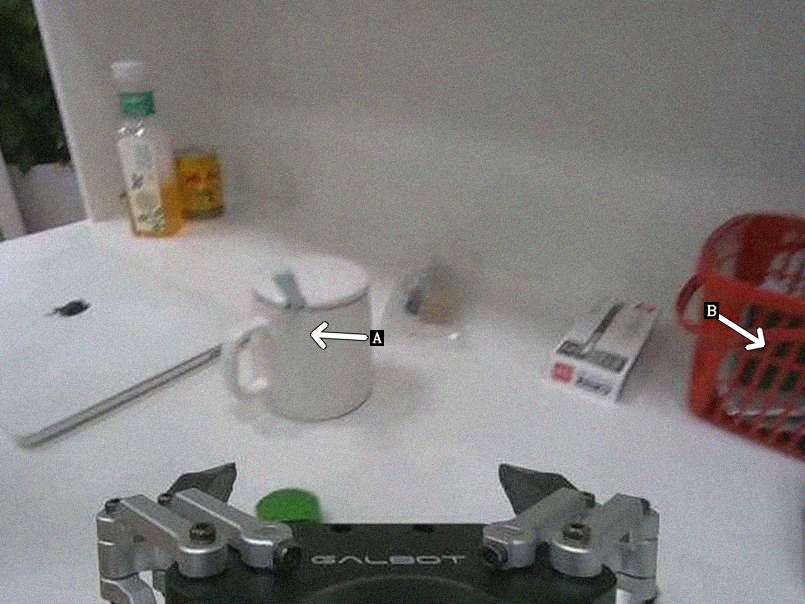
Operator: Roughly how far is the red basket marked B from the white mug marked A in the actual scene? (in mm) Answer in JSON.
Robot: {"answer_mm": 292}
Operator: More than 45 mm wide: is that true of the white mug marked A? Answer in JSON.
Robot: {"answer": true}
